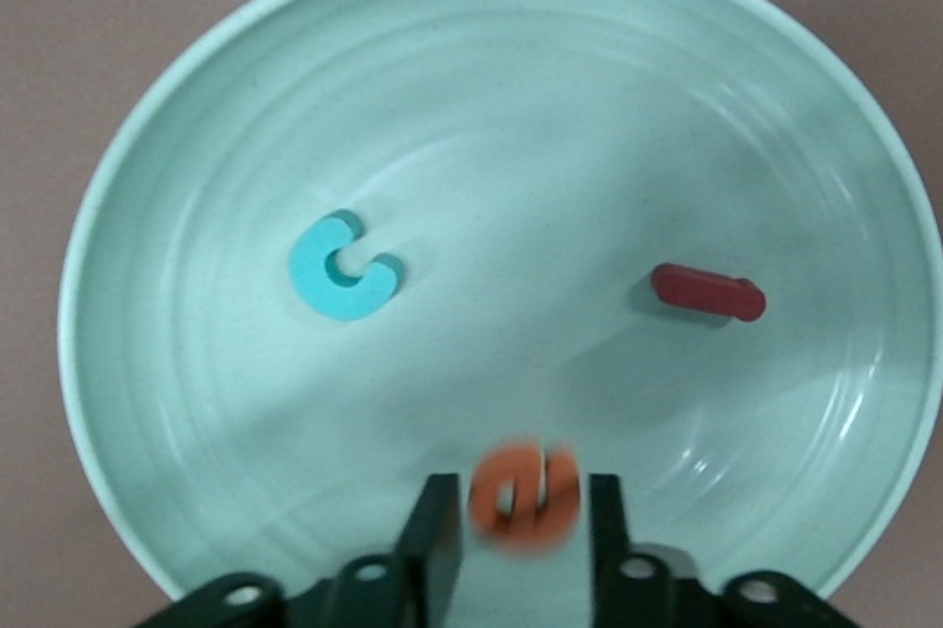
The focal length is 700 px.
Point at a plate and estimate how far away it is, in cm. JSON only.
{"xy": [549, 116], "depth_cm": 15.9}
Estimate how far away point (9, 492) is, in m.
0.183
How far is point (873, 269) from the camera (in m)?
0.163
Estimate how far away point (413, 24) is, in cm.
14.3
